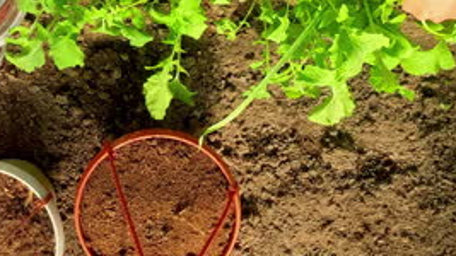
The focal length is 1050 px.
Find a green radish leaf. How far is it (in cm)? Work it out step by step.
Location: (429, 60)
Opposite edges: (402, 67), (451, 55)
Apparent size = √((451 - 402)² + (67 - 55)²) = 50 px
Actual size ≈ 6.7 cm
Depth = focal length × actual size / apparent size = 1050 × 6.7 / 50 = 140.7 cm
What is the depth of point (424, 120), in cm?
163.4
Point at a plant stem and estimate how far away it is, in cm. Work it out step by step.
Location: (267, 77)
Opposite edges: (200, 144), (323, 11)
Apparent size = √((323 - 200)² + (144 - 11)²) = 181 px
Actual size ≈ 23.8 cm
Depth = focal length × actual size / apparent size = 1050 × 23.8 / 181 = 138.1 cm
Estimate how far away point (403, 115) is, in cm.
163.2
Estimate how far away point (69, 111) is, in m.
1.642
